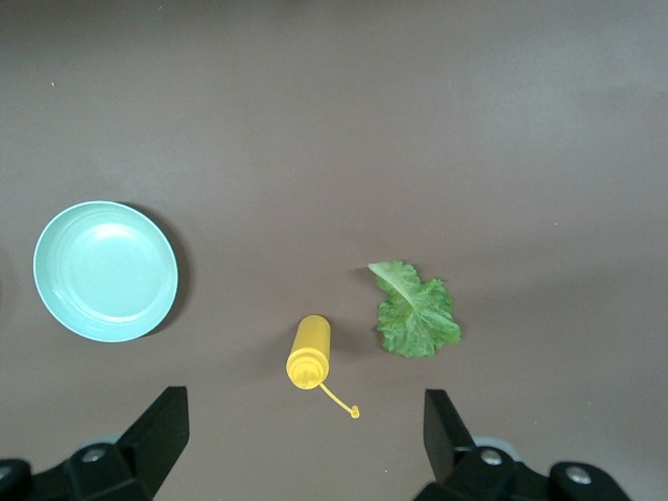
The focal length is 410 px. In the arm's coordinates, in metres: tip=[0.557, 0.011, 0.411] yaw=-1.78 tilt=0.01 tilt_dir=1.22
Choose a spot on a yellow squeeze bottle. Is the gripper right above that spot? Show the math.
Yellow squeeze bottle: at (307, 365)
Where the gripper would land: (330, 261)
Gap right in the image ≈ -0.024 m
Gap up in the image ≈ -0.095 m
Image right, in the arm's axes = (cos(yaw), sin(yaw)) = (cos(-1.78), sin(-1.78)) = (-0.208, -0.978)
Image up, in the arm's axes = (-sin(yaw), cos(yaw)) = (0.978, -0.208)
Move = gap right × image right + gap up × image up = -0.024 × (-0.208, -0.978) + (-0.095) × (0.978, -0.208) = (-0.088, 0.043) m
New position = tip + move = (0.557, 0.011) + (-0.088, 0.043) = (0.469, 0.054) m
Distance to move = √((-0.088)² + 0.043²) = 0.098 m
Lined up (within 0.02 m)? 0.098 ≥ 0.02, so no
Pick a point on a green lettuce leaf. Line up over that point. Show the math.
Green lettuce leaf: at (415, 324)
Where the gripper would land: (330, 261)
Gap right in the image ≈ 0.120 m
Gap up in the image ≈ -0.090 m
Image right, in the arm's axes = (cos(yaw), sin(yaw)) = (cos(-1.78), sin(-1.78)) = (-0.208, -0.978)
Image up, in the arm's axes = (-sin(yaw), cos(yaw)) = (0.978, -0.208)
Move = gap right × image right + gap up × image up = 0.120 × (-0.208, -0.978) + (-0.090) × (0.978, -0.208) = (-0.113, -0.099) m
New position = tip + move = (0.557, 0.011) + (-0.113, -0.099) = (0.444, -0.088) m
Distance to move = √((-0.113)² + (-0.099)²) = 0.150 m
Lined up before the move (within 0.02 m)? 0.150 ≥ 0.02, so no
